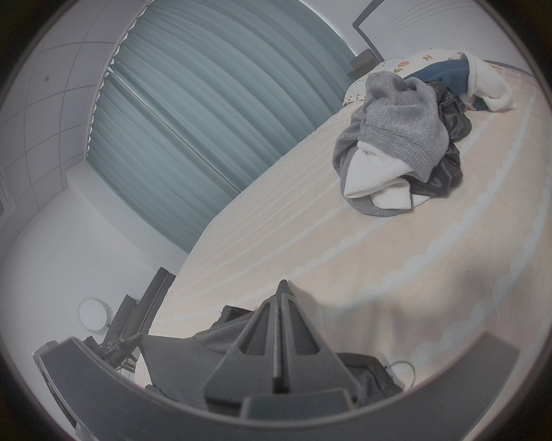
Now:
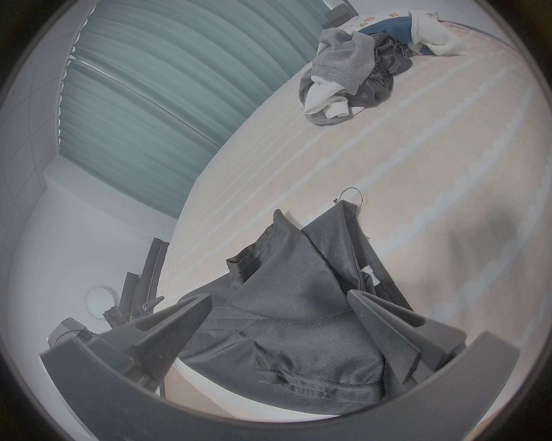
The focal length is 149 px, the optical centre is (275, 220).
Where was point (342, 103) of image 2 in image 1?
[402, 190]
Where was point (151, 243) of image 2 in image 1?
[156, 271]
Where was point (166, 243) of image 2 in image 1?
[173, 275]
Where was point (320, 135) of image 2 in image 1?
[364, 231]
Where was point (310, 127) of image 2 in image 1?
[347, 210]
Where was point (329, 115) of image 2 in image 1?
[379, 204]
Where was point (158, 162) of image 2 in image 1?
[177, 195]
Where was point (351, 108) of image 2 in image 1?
[412, 198]
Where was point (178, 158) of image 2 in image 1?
[197, 195]
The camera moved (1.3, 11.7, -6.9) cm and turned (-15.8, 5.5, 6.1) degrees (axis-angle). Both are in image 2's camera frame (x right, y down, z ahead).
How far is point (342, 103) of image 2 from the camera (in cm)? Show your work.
In image 1: (402, 190)
Lens distortion: too large to triangulate
Estimated depth ≈ 20.5 cm
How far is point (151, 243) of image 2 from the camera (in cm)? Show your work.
In image 1: (156, 271)
Lens distortion: too large to triangulate
Estimated depth ≈ 184.8 cm
